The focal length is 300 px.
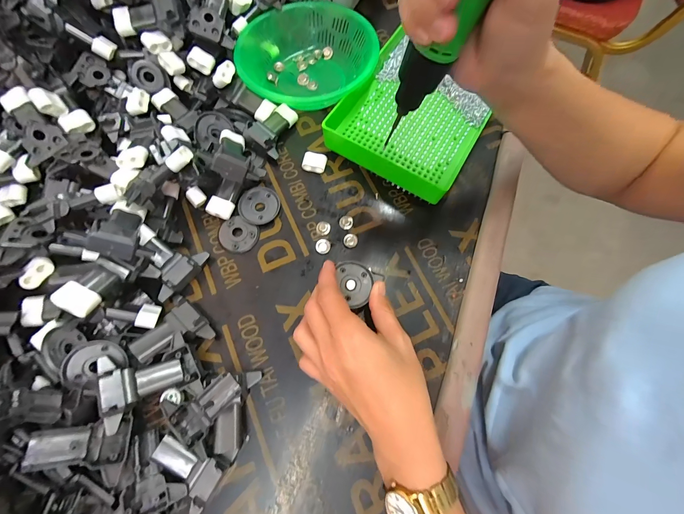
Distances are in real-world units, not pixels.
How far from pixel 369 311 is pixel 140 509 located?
0.23 metres

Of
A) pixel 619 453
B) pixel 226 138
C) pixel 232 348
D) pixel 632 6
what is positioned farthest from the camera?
pixel 632 6

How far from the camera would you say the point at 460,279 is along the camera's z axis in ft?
1.00

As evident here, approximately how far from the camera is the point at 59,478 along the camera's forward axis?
0.22 m

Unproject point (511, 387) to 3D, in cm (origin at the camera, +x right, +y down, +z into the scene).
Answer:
(16.7, 12.8, 29.5)

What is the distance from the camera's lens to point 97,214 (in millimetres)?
283

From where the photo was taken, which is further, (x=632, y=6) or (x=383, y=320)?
(x=632, y=6)

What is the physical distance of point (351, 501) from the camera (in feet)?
0.80

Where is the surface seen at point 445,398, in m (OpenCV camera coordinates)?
(0.091, 0.124, 0.264)

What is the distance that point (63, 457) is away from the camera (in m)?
0.22

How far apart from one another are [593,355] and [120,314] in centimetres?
36.6

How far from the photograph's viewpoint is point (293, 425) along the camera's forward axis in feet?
0.85

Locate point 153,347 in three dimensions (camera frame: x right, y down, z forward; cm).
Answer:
(-15.8, 7.6, 25.2)

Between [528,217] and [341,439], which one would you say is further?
[528,217]

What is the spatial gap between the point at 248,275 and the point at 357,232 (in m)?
0.12

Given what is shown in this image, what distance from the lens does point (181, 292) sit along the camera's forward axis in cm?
29.2

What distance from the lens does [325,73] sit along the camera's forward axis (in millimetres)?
379

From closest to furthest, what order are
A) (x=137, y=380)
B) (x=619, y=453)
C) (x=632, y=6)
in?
1. (x=619, y=453)
2. (x=137, y=380)
3. (x=632, y=6)

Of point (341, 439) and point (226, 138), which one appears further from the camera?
point (226, 138)

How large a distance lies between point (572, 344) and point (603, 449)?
0.09 meters

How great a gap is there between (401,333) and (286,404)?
0.12 meters

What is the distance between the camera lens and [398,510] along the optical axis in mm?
195

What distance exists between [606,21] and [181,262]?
1273mm
